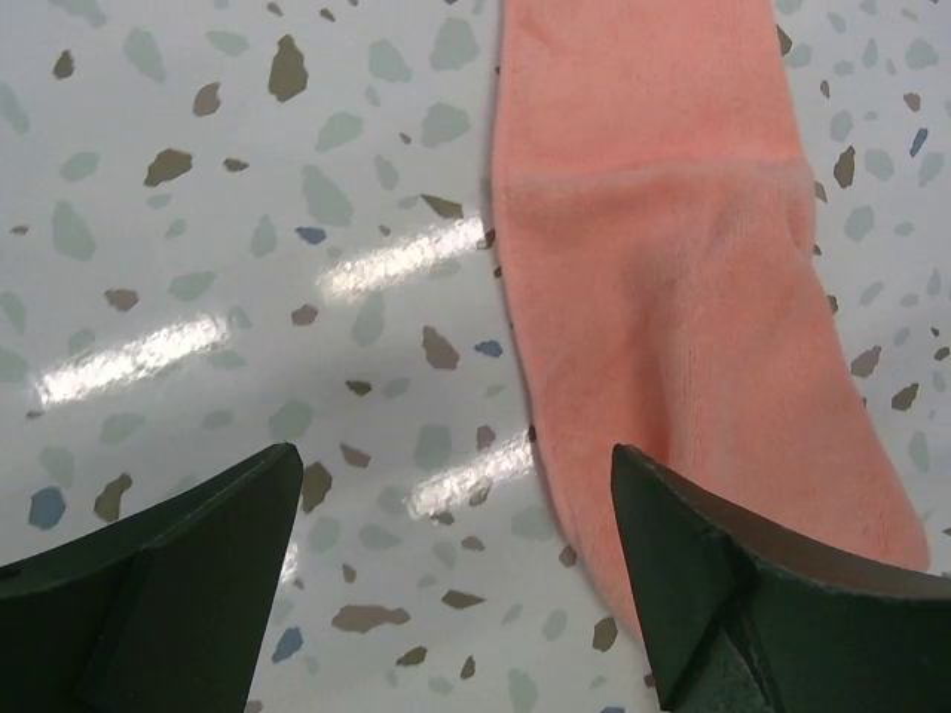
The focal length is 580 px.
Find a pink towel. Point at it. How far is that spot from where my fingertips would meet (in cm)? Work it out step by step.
Where the fingertips would meet: pixel (453, 457), depth ≈ 14.8 cm
Pink towel: pixel (656, 222), depth ≈ 25.1 cm
Forward = object depth - fingertip depth = 25.1 - 14.8 = 10.3 cm
Right of the fingertips ≈ 8.2 cm
Down from the fingertips ≈ -8.5 cm
Total distance = √(forward² + right² + down²) = √(10.3² + 8.2² + (-8.5)²) = 15.7 cm
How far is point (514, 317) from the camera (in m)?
0.245
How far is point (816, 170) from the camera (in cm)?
27.6
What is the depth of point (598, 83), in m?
0.249
